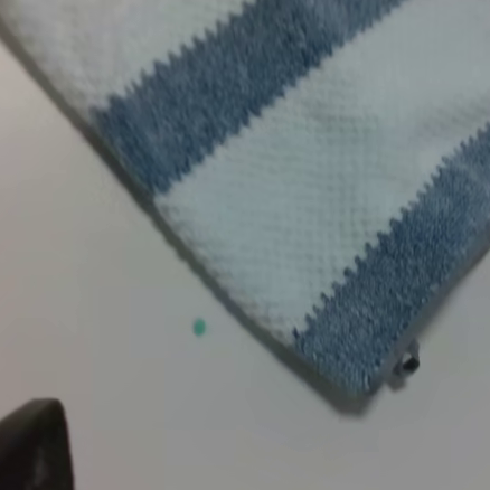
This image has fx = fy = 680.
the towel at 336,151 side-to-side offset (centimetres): right by 2
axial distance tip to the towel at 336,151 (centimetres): 24
